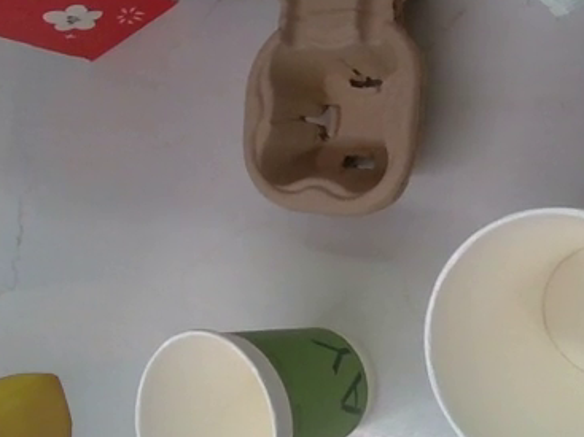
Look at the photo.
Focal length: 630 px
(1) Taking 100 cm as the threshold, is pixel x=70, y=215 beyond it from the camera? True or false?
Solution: False
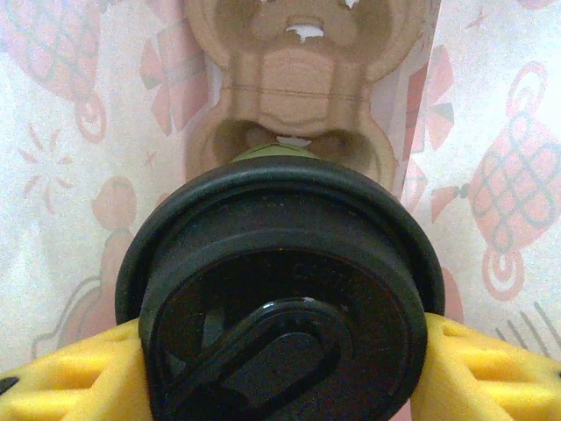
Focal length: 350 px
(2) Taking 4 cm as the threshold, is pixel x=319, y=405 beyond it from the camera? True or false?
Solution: True
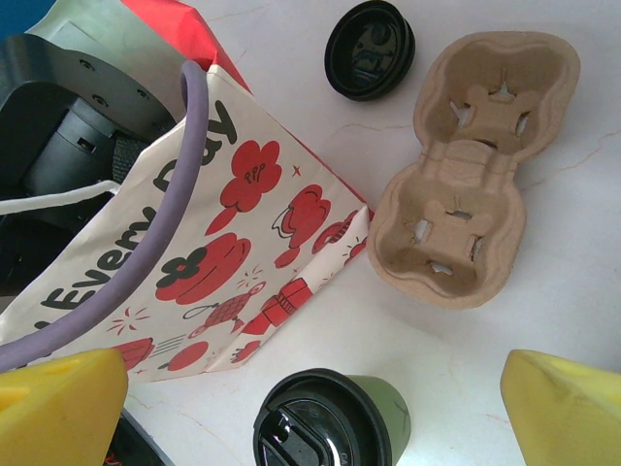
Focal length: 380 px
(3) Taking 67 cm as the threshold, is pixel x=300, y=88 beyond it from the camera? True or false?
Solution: False
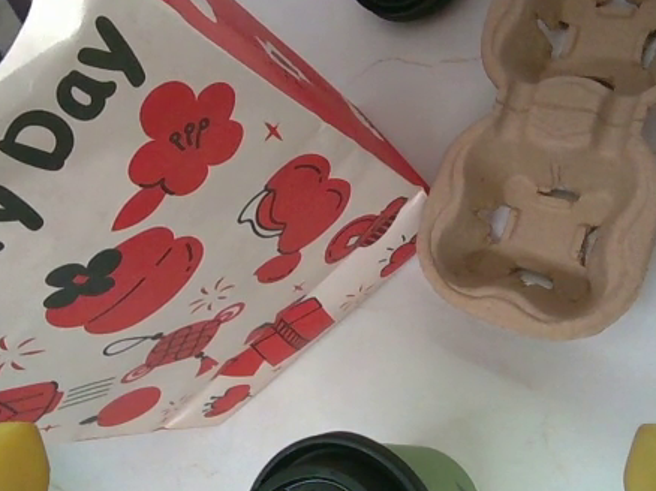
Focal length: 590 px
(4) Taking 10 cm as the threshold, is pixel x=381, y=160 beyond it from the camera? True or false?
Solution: True
